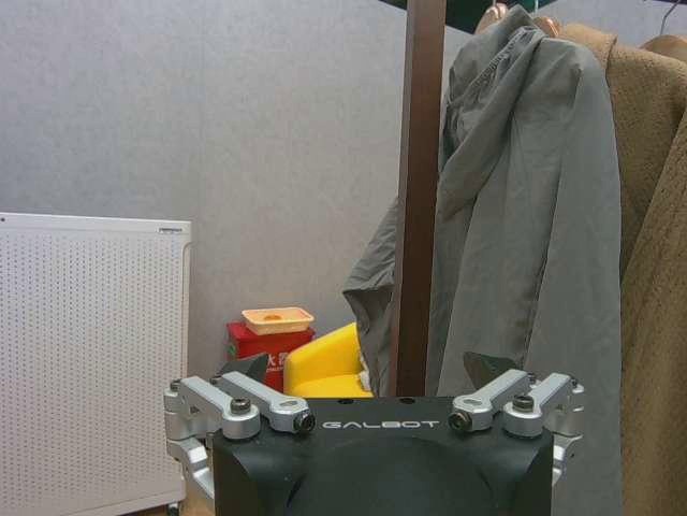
> Point (x=288, y=264): more than 1 meter from the lens or not? Write 1 for yes and 0 for no.
1
> Need the closer of point (x=277, y=267) and point (x=77, y=239) to the camera. Answer in a sentence.
It's point (x=77, y=239).
> Can you tell how far point (x=292, y=316) is from the camera? Tell me briefly.
Approximately 1.84 meters.
> Using depth, how far is point (x=77, y=239) from point (x=292, y=316)? Answer in a sentence.
I'd say 0.95 meters.
> Quick one: depth of point (x=92, y=86)? Tell me briefly.
1.45 meters or so.
